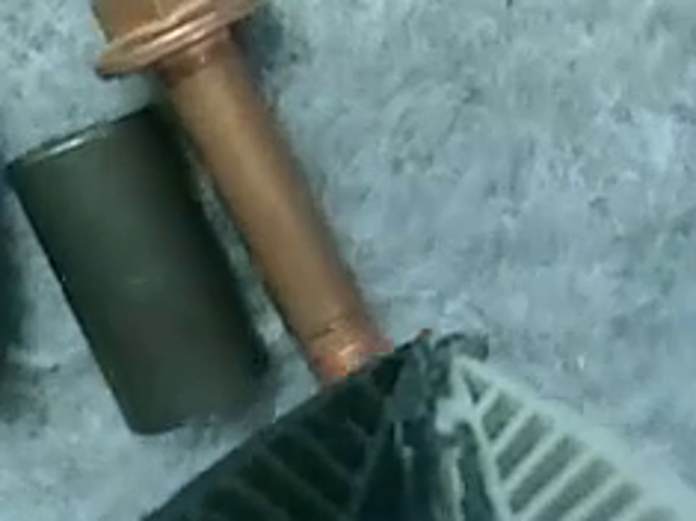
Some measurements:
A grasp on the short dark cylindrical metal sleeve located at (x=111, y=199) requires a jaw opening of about 0.018 m.
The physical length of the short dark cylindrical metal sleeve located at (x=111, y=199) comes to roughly 0.034 m.
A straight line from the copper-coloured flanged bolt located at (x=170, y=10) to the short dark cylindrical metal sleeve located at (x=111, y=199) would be 0.022 m long.
